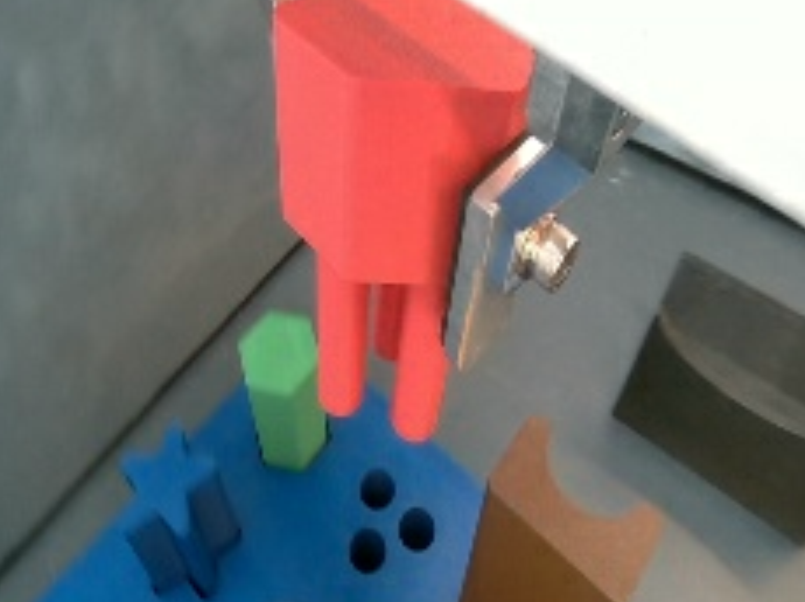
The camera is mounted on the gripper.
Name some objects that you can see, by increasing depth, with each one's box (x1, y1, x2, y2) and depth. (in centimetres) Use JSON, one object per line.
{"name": "blue star-shaped block", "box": [122, 427, 238, 595], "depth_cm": 23.0}
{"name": "green hexagonal block", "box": [238, 312, 326, 472], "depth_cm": 26.7}

